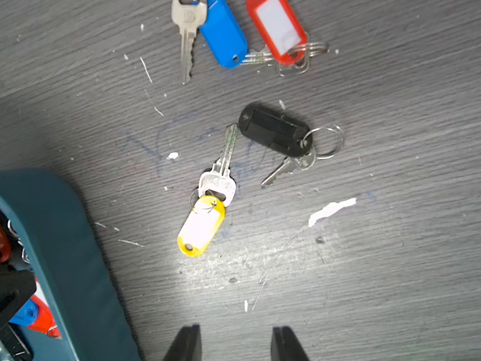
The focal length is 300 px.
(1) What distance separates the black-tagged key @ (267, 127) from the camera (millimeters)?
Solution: Its depth is about 191 mm.
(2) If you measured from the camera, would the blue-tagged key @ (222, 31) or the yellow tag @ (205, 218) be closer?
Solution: The blue-tagged key is nearer the lens.
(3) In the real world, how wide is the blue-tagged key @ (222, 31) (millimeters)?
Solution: Something like 22 mm.
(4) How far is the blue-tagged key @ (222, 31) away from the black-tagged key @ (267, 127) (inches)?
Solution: They're about 2.4 in apart.
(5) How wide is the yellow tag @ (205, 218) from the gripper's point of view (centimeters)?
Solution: Close to 2.3 cm.
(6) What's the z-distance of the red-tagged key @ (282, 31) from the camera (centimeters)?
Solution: The red-tagged key @ (282, 31) sits about 17.7 cm away.
